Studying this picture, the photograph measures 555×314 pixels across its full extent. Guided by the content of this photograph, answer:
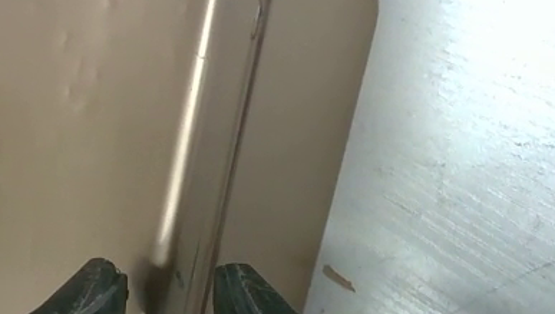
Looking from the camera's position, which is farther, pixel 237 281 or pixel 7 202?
pixel 7 202

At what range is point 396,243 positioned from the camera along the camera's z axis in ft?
0.613

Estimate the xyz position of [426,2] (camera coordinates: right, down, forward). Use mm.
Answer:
(40, -42, 182)

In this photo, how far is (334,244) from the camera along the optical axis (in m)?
0.198

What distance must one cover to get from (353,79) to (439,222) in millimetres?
48

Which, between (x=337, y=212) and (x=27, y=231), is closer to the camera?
(x=27, y=231)

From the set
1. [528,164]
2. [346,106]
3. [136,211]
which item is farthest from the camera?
[346,106]

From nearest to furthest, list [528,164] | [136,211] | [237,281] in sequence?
1. [237,281]
2. [136,211]
3. [528,164]

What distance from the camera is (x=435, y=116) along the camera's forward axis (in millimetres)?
181

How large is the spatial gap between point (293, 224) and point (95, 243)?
5.8cm

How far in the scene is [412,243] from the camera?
0.184m

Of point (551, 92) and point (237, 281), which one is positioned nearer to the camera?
point (237, 281)

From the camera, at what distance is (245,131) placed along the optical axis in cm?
15.3

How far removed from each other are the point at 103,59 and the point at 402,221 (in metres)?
0.095

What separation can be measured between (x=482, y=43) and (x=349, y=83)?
0.036 m

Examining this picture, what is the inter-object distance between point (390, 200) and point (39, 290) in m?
0.105

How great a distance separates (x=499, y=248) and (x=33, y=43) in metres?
0.140

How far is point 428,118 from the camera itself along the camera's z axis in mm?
182

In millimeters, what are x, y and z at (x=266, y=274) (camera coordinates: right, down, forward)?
(-4, 34, 179)

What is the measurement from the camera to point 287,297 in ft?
0.634

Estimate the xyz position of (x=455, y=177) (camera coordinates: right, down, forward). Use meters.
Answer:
(0.047, 0.006, 0.178)

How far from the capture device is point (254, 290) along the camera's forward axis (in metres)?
0.117

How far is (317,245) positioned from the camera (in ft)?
0.653
